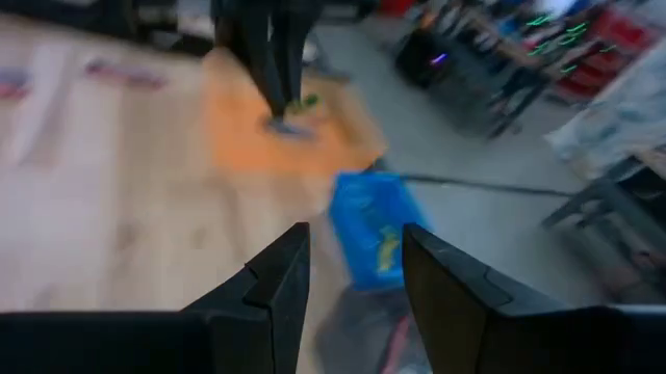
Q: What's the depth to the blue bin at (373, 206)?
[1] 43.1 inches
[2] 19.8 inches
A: 2
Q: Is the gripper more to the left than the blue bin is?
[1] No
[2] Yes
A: 2
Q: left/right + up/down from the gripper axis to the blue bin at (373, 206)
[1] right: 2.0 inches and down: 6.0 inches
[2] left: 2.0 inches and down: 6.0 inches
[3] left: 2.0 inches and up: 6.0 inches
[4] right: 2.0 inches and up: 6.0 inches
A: 1
